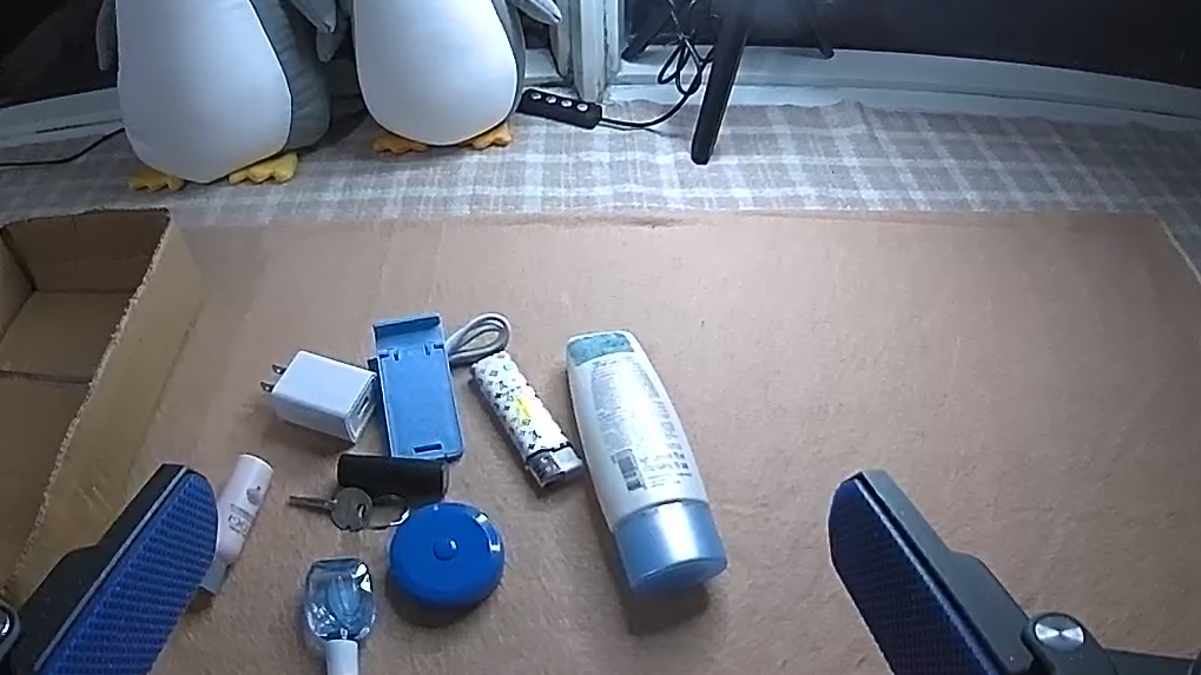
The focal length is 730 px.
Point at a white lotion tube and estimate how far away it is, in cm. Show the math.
Pixel: (642, 458)
Edge pixels: (592, 484), (693, 456)
Size in the image = √((693 − 592)² + (484 − 456)²) = 105 px
Actual size ≈ 4.6 cm
Depth = focal length × actual size / size in the image = 730 × 4.6 / 105 = 32.0 cm
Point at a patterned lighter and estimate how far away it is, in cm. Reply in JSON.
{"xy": [525, 419], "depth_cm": 34.4}
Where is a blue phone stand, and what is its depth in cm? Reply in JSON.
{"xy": [415, 394], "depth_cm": 35.7}
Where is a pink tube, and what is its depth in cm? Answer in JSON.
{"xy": [242, 511], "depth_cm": 30.7}
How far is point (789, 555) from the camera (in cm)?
28.9
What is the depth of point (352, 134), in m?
0.573
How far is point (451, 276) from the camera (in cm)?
43.8
